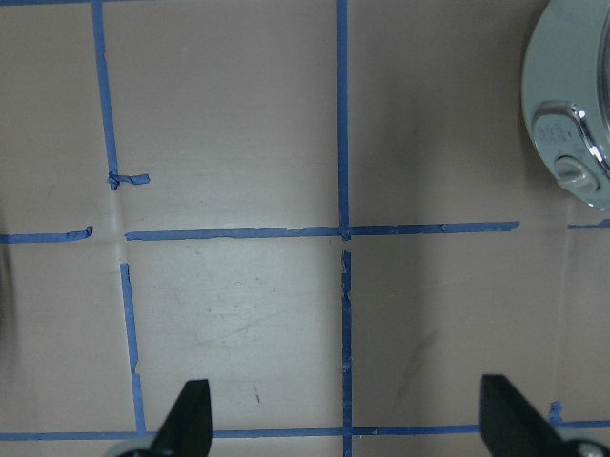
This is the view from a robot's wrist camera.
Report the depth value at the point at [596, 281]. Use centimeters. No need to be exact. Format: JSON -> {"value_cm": 48}
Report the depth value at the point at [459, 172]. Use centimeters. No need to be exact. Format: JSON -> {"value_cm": 46}
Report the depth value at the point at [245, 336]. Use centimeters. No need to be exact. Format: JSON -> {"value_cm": 49}
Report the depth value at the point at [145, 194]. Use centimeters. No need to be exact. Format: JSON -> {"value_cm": 47}
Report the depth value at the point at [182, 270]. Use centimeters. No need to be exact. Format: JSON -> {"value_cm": 48}
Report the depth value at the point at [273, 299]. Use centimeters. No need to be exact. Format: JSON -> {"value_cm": 48}
